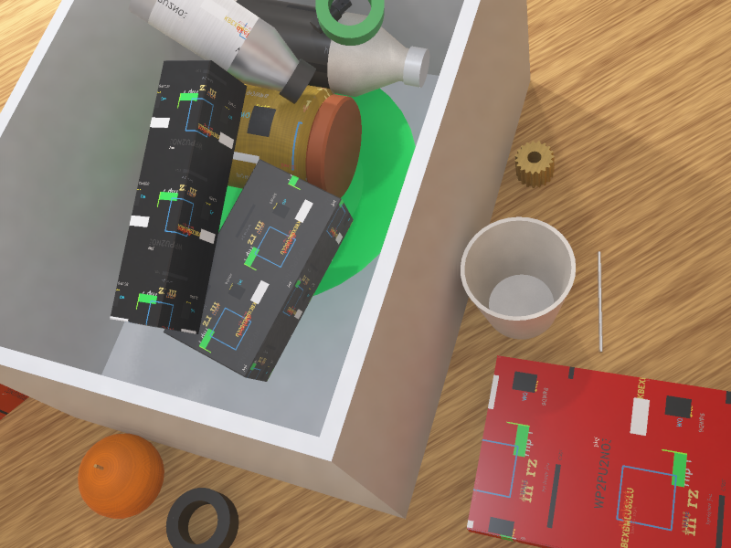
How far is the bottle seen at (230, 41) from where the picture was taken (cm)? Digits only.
54.9
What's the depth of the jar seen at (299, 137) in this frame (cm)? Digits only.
58.5
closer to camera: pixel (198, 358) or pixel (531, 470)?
pixel (531, 470)
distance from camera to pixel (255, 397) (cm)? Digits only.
65.7
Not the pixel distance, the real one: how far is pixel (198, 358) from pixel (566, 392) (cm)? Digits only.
30.4
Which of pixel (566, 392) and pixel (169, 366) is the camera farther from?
pixel (169, 366)
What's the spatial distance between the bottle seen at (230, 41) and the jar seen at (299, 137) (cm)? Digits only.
8.2
